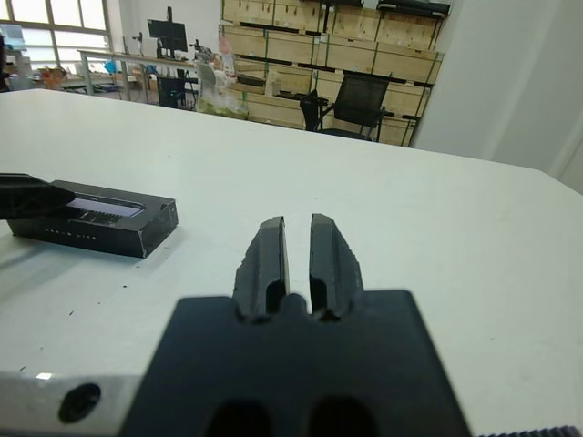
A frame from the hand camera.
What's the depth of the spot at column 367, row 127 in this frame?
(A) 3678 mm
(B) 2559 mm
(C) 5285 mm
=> B
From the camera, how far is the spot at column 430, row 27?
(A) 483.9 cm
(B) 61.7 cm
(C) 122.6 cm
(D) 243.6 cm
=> D
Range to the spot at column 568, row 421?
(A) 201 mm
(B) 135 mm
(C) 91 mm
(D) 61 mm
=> B
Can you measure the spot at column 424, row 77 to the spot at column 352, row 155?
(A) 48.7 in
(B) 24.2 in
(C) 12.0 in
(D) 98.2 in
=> D
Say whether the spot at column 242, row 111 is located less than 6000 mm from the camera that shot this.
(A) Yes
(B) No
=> A
